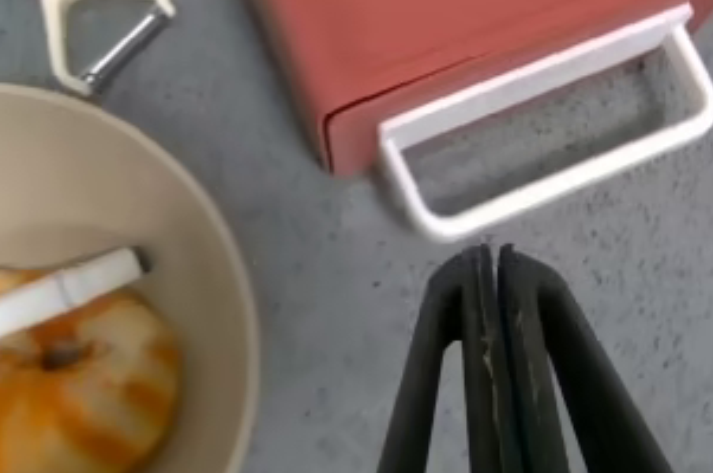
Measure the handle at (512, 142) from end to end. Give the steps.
True span ≈ 14.8 cm
Endpoints: (397, 188), (704, 68)
Apparent span = √((704 - 397)² + (188 - 68)²) = 330 px
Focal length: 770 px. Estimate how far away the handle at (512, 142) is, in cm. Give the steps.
Distance from the camera = focal length · true span / apparent span = 770 · 14.8 / 330 = 34.5 cm
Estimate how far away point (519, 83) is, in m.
0.326
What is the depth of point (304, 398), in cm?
34.9
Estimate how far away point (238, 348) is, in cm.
27.2
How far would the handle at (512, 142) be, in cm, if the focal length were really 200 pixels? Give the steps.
Distance from the camera = focal length · true span / apparent span = 200 · 14.8 / 330 = 9.0 cm
